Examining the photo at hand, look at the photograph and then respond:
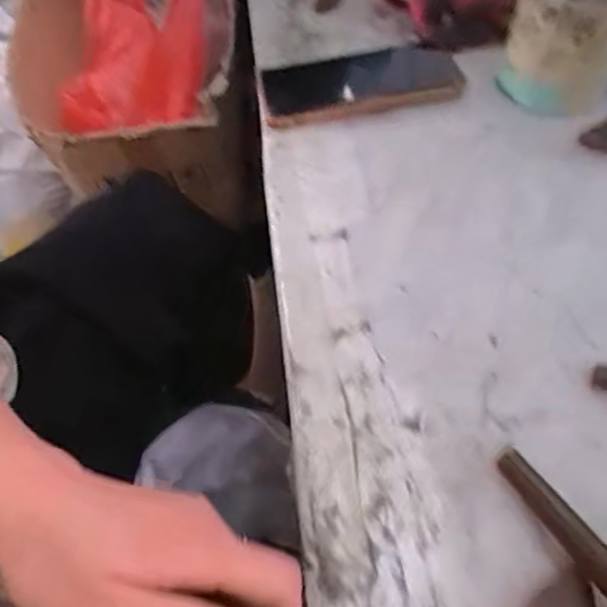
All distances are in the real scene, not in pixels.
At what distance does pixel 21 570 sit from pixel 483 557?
188 mm

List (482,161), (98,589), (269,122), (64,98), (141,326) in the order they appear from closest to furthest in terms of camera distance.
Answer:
(98,589) < (482,161) < (269,122) < (141,326) < (64,98)

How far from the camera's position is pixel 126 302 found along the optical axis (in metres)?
0.476

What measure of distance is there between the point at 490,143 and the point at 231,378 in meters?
0.309

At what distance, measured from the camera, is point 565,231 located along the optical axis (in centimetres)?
34.3

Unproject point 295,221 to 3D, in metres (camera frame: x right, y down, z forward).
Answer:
(-0.006, -0.058, 0.377)

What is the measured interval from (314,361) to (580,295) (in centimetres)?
16.2

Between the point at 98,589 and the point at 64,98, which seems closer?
the point at 98,589

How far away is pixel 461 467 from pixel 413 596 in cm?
6.3

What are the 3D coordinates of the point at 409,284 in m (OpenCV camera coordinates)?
(0.066, -0.012, 0.333)

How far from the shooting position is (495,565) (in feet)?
0.778

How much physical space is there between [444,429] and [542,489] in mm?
53

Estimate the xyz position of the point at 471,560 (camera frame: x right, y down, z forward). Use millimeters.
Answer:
(75, 114, 240)

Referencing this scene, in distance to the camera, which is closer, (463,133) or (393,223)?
(393,223)

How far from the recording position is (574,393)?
280 mm

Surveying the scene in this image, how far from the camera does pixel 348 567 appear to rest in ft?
0.795

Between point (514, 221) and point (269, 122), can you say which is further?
point (269, 122)

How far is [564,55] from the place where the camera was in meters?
0.380

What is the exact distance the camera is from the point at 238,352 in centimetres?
51.3

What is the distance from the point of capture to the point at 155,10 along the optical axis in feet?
2.905

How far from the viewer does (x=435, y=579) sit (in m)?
0.238

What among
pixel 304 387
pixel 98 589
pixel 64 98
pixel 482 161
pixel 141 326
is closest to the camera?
pixel 98 589

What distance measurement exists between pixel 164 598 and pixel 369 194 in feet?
0.896
